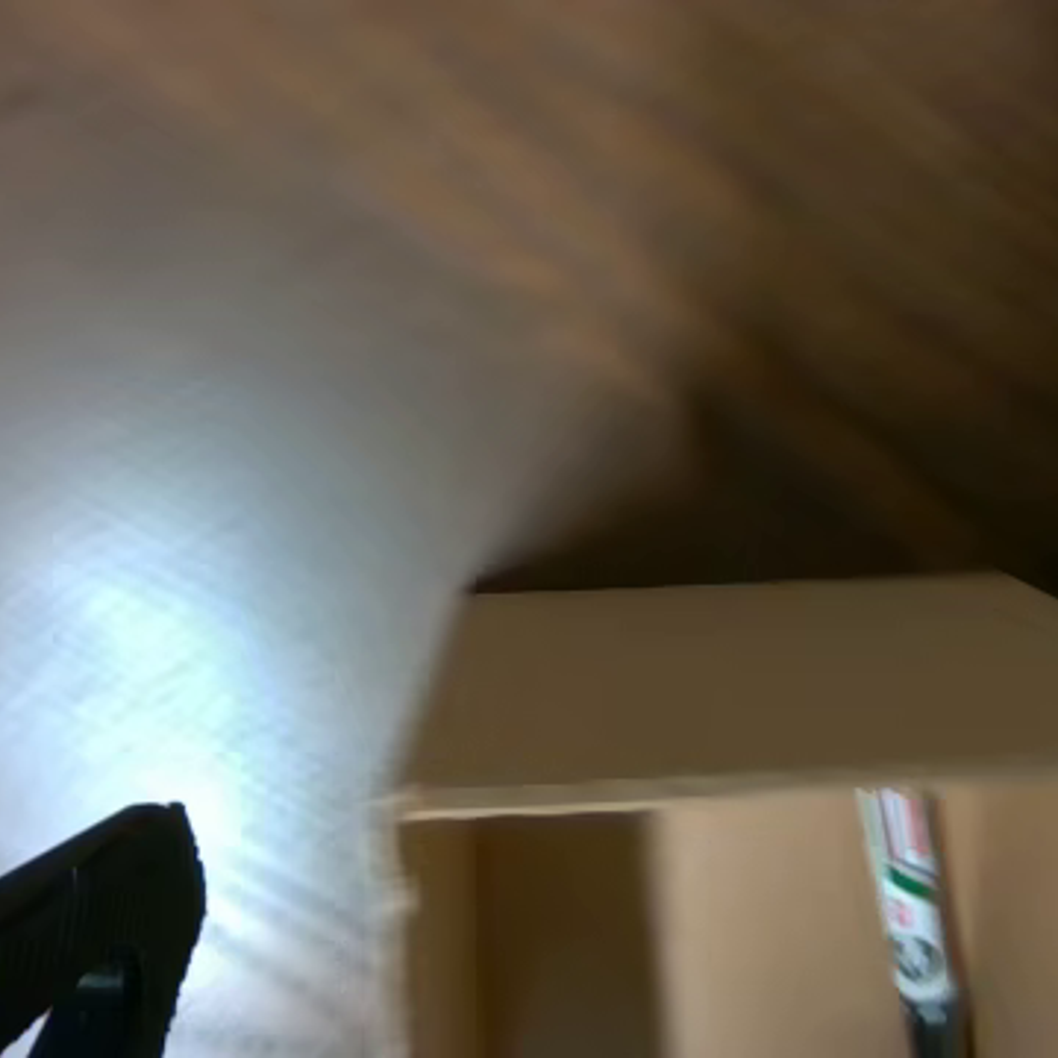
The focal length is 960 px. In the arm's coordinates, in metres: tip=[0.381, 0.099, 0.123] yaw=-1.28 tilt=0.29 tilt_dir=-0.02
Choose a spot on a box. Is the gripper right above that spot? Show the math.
Box: at (659, 730)
Spot straight below the gripper: (574, 667)
Error right in the image ≈ 0.012 m
Error up in the image ≈ -0.005 m
Image right, in the arm's axes = (cos(yaw), sin(yaw)) = (cos(-1.28), sin(-1.28)) = (0.287, -0.958)
Image up, in the arm's axes = (-sin(yaw), cos(yaw)) = (0.958, 0.287)
Move = error right * image right + error up * image up = 0.012 * (0.287, -0.958) + (-0.005) * (0.958, 0.287) = (-0.001, -0.013) m
Goal = tip + move = (0.381, 0.099) + (-0.001, -0.013) = (0.380, 0.086) m
Length of the move = sqrt((-0.001)^2 + (-0.013)^2) = 0.013 m
Lined up (within 0.02 m)? 0.013 < 0.02, so yes
